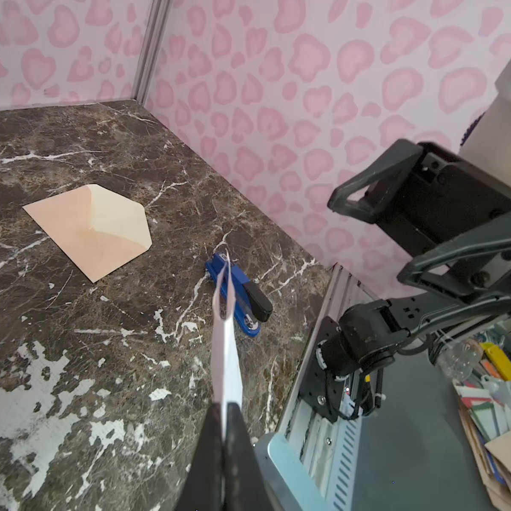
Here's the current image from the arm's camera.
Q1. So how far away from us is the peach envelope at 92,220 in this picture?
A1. about 47.8cm

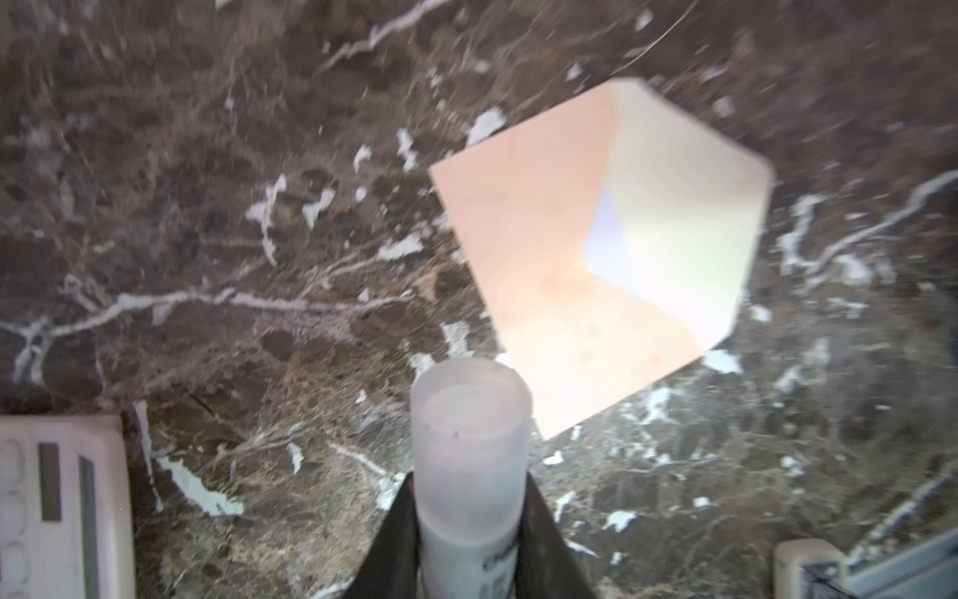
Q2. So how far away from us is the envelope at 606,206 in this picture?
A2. about 19.5cm

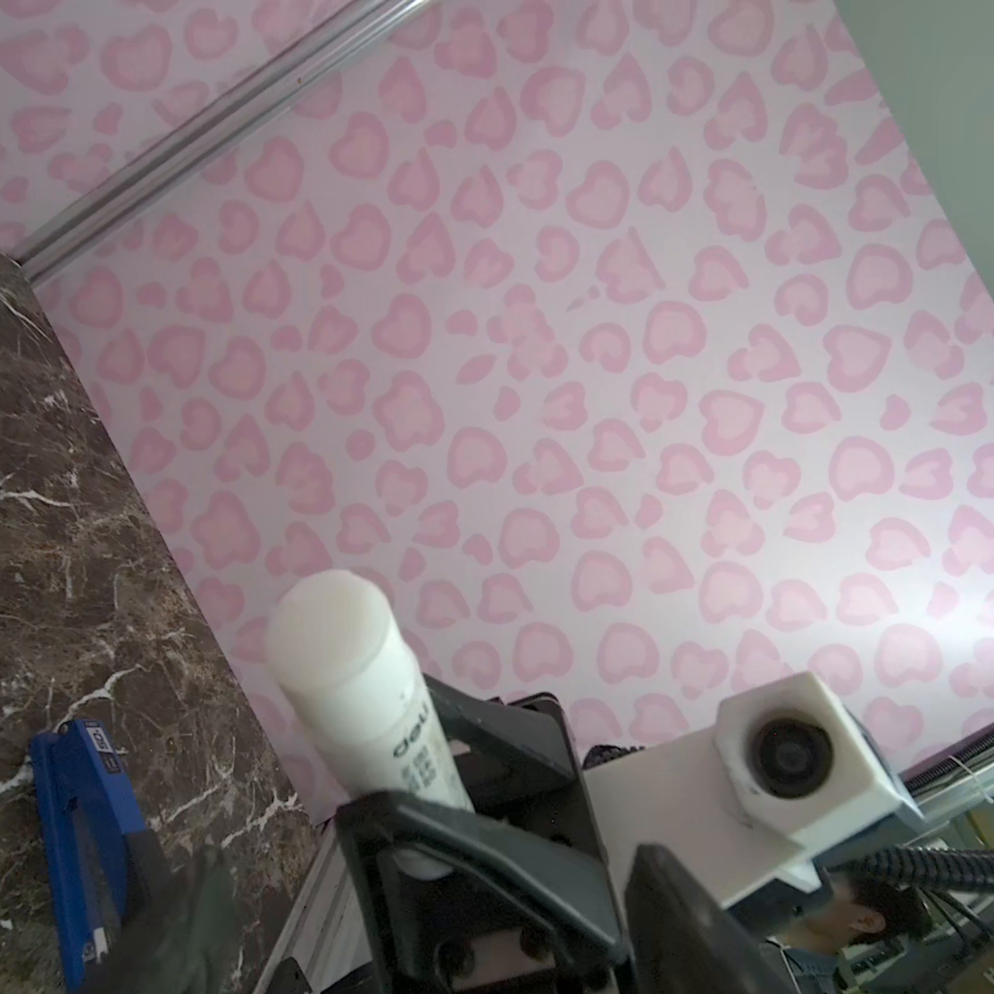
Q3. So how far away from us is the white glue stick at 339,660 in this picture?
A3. about 10.2cm

